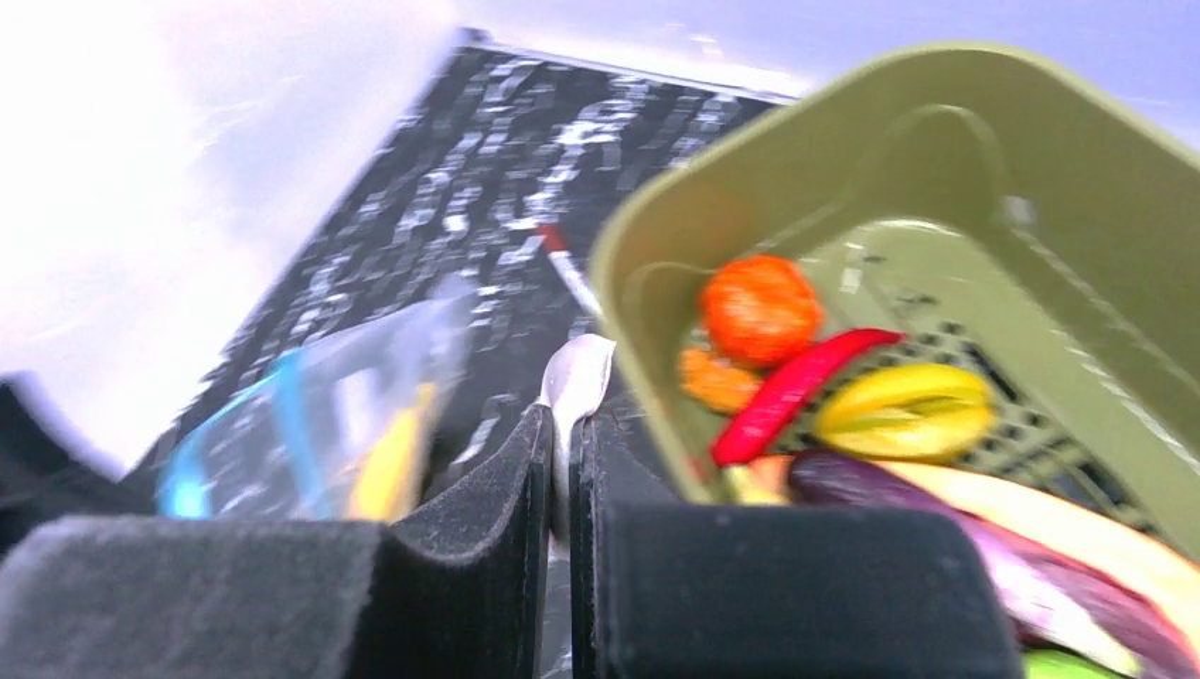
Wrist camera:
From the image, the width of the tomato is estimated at 3.0 inches.
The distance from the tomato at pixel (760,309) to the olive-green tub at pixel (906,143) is 5.7 inches.
